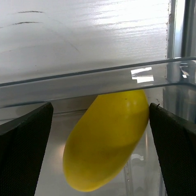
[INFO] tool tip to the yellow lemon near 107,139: 2.7 cm.
